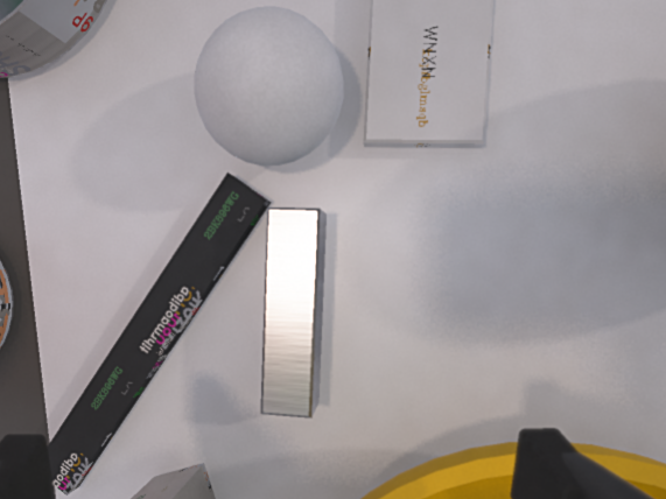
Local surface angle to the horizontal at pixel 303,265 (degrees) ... 0
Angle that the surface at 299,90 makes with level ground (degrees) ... 37
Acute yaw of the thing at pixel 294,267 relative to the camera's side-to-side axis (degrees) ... 88
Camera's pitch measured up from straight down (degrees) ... 5
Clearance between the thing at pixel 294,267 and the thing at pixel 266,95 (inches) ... 0.4
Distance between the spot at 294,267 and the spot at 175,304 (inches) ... 1.7
